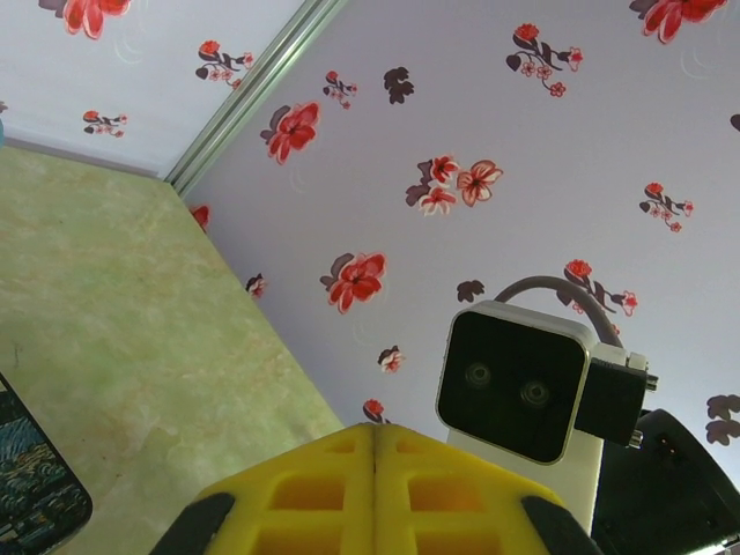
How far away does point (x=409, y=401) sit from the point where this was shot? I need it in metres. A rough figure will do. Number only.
0.71
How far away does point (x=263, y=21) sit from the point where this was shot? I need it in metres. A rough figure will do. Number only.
0.70
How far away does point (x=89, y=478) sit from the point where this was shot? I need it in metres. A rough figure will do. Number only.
0.36
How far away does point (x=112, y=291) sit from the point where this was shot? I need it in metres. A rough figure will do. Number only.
0.52
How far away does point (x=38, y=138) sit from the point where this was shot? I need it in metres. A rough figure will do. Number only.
0.60
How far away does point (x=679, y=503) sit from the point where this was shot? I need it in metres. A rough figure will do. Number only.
0.18
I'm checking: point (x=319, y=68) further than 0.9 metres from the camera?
No.
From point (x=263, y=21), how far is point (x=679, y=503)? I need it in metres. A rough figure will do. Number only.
0.77
